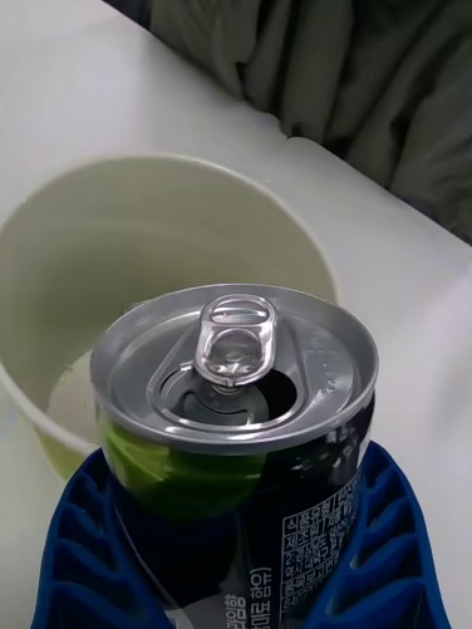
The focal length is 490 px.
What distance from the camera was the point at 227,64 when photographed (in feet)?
2.162

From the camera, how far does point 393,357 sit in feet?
1.902

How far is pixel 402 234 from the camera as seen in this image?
691mm

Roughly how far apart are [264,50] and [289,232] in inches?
16.06

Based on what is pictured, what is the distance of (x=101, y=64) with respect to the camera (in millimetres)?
706

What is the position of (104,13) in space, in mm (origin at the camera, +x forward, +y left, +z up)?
(771, 213, 489)

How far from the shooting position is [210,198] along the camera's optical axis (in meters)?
0.346

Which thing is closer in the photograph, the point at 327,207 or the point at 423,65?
the point at 423,65

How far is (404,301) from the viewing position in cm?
62.9

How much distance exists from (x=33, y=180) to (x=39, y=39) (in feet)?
0.920

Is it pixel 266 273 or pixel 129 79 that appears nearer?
pixel 266 273

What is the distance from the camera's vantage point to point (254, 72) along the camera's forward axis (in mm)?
666

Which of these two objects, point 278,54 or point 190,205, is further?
point 278,54

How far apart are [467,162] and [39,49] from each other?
614 mm

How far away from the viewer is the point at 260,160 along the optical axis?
694 mm

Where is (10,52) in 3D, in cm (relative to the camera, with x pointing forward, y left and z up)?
(66.7, 31.5, 36.6)

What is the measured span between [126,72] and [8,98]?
178mm
